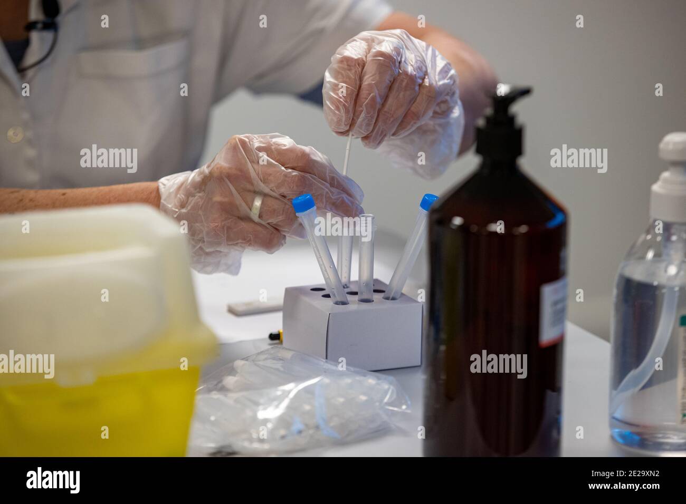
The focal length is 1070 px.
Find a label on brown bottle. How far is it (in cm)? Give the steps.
Location: (552, 312)
Opposite edges: (548, 346), (556, 280)
Span in the image = √((556 − 548)² + (346 − 280)²) = 66 px
True span ≈ 4.1 cm
Distance = focal length × true span ÷ span in the image = 1070 × 4.1 ÷ 66 = 66.5 cm
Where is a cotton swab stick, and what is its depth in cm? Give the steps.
Location: (345, 239)
Opposite edges: (344, 286), (351, 129)
Span in the image = √((351 − 344)² + (286 − 129)²) = 157 px
True span ≈ 13.4 cm
Distance = focal length × true span ÷ span in the image = 1070 × 13.4 ÷ 157 = 91.3 cm
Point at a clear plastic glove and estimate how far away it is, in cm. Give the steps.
Location: (238, 191)
Opposite edges: (176, 219), (349, 178)
Span in the image = √((349 − 176)² + (219 − 178)²) = 178 px
True span ≈ 15.8 cm
Distance = focal length × true span ÷ span in the image = 1070 × 15.8 ÷ 178 = 95.0 cm
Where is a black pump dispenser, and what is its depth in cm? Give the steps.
Location: (496, 304)
Opposite edges: (491, 455), (501, 85)
Span in the image = √((501 − 491)² + (455 − 85)²) = 370 px
True span ≈ 22.8 cm
Distance = focal length × true span ÷ span in the image = 1070 × 22.8 ÷ 370 = 65.9 cm
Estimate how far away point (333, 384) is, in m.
0.780
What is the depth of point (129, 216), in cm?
72.1
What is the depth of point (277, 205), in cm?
93.7
